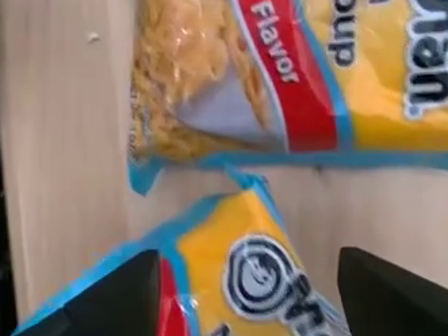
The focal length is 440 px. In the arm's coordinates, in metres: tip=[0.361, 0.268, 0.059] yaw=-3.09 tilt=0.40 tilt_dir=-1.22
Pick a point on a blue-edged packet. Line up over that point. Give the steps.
Blue-edged packet: at (265, 335)
Going straight down, the gripper lands at: (252, 266)
Gap right in the image ≈ 0.003 m
Gap up in the image ≈ -0.018 m
Image right, in the arm's axes = (cos(yaw), sin(yaw)) = (cos(-3.09), sin(-3.09)) = (-0.999, -0.052)
Image up, in the arm's axes = (-sin(yaw), cos(yaw)) = (0.052, -0.999)
Move = gap right × image right + gap up × image up = 0.003 × (-0.999, -0.052) + (-0.018) × (0.052, -0.999) = (-0.004, 0.018) m
Target = tip + move = (0.361, 0.268) + (-0.004, 0.018) = (0.357, 0.286) m
Length of the move = √((-0.004)² + 0.018²) = 0.018 m
Lined up to begin with (within 0.02 m)? 0.018 < 0.02, so yes
